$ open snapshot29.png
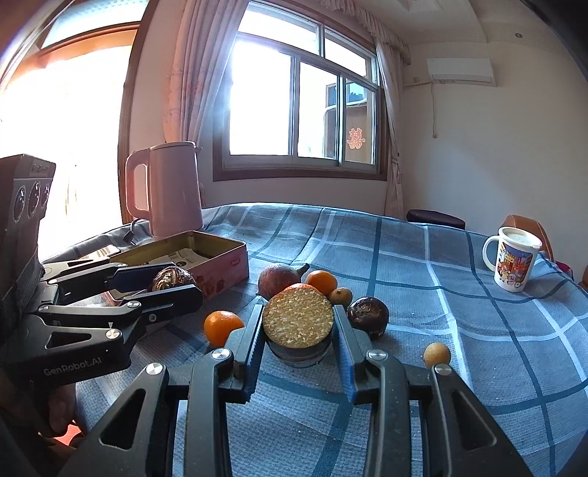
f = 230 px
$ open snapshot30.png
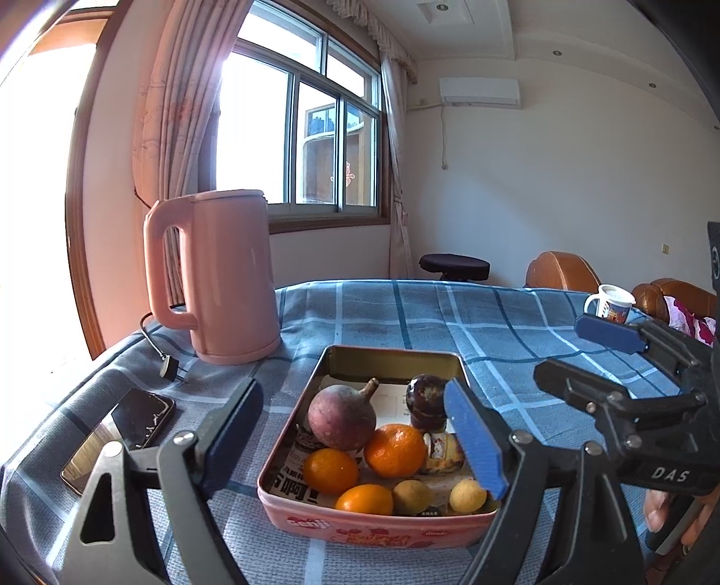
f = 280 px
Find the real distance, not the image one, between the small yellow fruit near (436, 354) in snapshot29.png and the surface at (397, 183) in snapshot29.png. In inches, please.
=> 95.2 in
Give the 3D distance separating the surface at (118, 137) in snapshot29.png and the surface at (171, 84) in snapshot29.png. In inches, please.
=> 15.0 in
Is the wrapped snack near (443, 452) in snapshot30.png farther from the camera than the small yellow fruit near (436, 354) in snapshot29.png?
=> yep
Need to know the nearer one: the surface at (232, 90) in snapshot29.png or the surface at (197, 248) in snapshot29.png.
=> the surface at (197, 248) in snapshot29.png
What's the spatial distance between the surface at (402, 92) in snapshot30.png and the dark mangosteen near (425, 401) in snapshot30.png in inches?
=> 109.2 in
